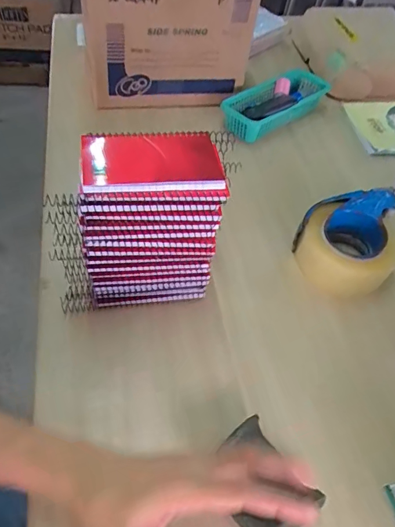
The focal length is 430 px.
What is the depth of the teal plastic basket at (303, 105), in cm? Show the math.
Opposite edges: (225, 127), (321, 78)
Real span ≈ 19.6 cm
Span in the image = √((321 − 225)² + (127 − 78)²) = 108 px
Depth = focal length × real span ÷ span in the image = 430 × 19.6 ÷ 108 = 78.0 cm
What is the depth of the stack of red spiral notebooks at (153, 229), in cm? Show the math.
Opposite edges: (150, 134), (150, 303)
Real span ≈ 18.2 cm
Span in the image = 303 − 134 = 169 px
Depth = focal length × real span ÷ span in the image = 430 × 18.2 ÷ 169 = 46.3 cm
